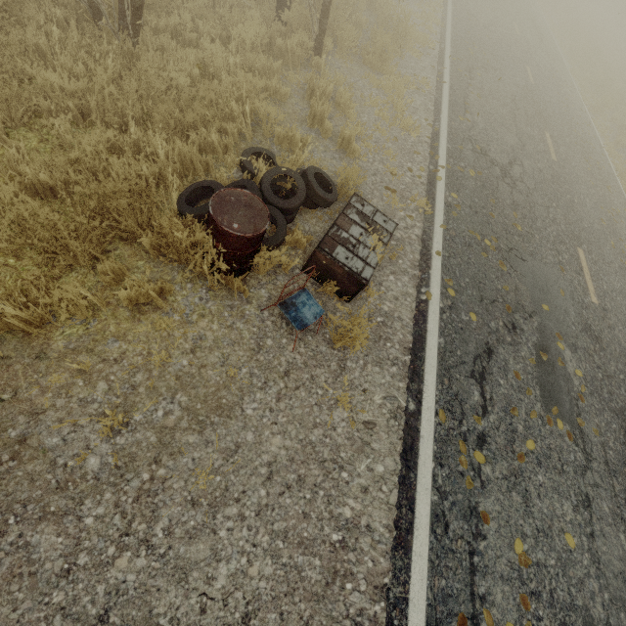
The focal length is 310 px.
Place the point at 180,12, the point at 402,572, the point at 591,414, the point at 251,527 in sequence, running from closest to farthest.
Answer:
the point at 251,527, the point at 402,572, the point at 591,414, the point at 180,12

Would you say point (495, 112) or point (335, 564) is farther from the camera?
point (495, 112)

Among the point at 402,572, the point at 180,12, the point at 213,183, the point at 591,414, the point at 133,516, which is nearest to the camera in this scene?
the point at 133,516

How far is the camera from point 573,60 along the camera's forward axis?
17406 mm

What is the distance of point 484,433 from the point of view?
151 inches

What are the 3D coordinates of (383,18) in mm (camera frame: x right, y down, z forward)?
(1922, -7994, 8484)

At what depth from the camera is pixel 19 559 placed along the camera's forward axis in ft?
7.00

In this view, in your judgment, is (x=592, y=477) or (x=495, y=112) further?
(x=495, y=112)

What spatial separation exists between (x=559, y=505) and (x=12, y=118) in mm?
7761

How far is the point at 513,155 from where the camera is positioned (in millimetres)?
7809

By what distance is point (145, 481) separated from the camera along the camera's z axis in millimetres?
2564

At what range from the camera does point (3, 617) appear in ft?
6.58

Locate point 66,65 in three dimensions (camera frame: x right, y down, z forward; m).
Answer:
(-3.05, -3.06, 3.87)

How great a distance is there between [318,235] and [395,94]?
17.2 ft

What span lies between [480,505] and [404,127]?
6944mm

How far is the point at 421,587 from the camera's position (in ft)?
9.39

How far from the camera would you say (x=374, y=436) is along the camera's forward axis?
3473mm

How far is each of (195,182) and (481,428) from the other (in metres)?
4.82

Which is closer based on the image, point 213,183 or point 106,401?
point 106,401

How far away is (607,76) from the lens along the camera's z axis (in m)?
16.8

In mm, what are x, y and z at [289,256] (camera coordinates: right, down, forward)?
(-315, -739, 4113)

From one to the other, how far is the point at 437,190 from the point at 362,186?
1638 millimetres
